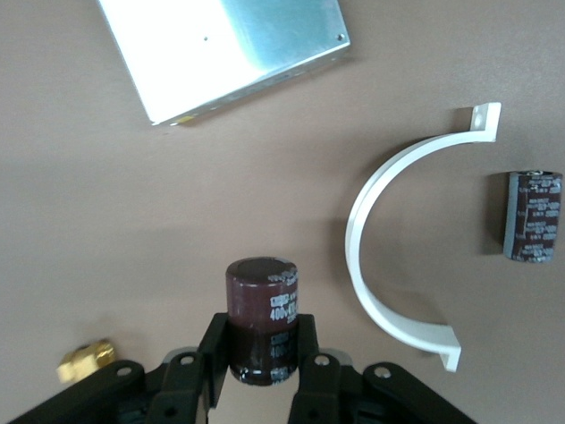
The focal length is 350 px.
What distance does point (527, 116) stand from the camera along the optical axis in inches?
9.53

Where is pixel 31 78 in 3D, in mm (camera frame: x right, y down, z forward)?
(-183, -97, 252)

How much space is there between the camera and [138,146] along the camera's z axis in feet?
0.854

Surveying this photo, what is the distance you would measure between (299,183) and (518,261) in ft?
0.597

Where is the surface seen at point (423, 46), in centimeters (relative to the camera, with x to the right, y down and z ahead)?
(9.6, -11.3, 23.5)

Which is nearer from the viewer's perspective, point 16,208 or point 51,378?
point 16,208

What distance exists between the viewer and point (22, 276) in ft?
0.954

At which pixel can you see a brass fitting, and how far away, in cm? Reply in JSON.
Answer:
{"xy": [85, 358], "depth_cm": 28.3}

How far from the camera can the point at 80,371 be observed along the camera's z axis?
0.284m

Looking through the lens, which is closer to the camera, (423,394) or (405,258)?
(423,394)

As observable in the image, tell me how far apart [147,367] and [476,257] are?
0.294 meters

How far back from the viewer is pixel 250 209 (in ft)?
0.878

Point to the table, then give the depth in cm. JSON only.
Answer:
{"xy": [425, 238], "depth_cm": 26.6}

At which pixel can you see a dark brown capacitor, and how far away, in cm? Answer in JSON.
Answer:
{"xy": [262, 310], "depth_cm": 13.5}

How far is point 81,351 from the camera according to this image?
11.51 inches

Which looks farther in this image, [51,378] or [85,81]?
[51,378]

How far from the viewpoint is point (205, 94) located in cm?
21.3

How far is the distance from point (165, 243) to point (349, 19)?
0.213 metres

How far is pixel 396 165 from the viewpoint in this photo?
23.1 centimetres

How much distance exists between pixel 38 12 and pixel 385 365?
0.305m
